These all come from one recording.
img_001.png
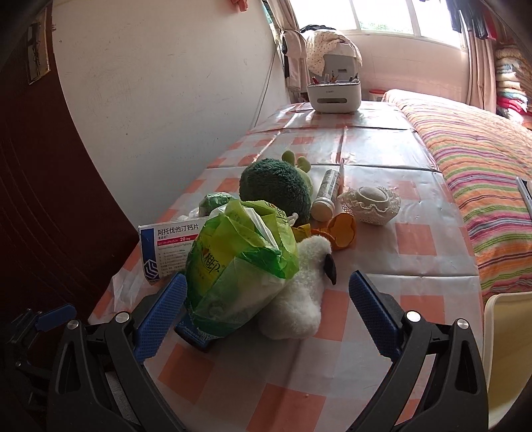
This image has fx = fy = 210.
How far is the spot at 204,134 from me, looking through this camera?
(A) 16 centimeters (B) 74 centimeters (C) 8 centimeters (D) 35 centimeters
(B) 74 centimeters
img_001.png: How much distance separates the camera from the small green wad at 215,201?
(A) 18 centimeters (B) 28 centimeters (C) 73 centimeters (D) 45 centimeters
(B) 28 centimeters
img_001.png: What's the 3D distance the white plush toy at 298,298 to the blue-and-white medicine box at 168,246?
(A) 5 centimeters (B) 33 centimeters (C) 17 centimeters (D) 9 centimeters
(C) 17 centimeters
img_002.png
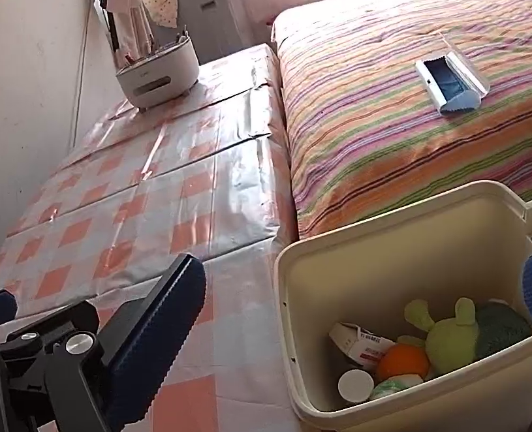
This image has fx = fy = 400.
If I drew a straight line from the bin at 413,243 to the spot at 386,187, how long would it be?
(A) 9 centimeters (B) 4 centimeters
(A) 9 centimeters
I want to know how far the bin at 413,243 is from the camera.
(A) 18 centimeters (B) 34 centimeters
(B) 34 centimeters
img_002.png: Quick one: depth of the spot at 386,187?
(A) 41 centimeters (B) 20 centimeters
(A) 41 centimeters
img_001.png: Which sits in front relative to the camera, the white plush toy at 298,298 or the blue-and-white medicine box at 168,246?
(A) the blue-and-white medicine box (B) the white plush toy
(B) the white plush toy
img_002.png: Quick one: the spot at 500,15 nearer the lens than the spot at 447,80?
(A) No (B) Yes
(A) No
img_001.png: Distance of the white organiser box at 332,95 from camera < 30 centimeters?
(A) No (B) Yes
(A) No
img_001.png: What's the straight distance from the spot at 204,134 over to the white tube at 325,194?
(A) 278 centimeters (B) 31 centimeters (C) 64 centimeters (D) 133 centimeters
(C) 64 centimeters
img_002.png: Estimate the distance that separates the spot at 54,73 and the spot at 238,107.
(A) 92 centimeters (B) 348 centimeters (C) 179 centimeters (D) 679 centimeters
(A) 92 centimeters
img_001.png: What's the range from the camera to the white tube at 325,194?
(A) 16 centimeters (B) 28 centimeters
(B) 28 centimeters
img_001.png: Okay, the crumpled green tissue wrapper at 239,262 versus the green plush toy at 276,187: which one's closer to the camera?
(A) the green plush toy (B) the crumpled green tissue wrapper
(B) the crumpled green tissue wrapper
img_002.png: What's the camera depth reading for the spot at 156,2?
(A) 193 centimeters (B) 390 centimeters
(A) 193 centimeters
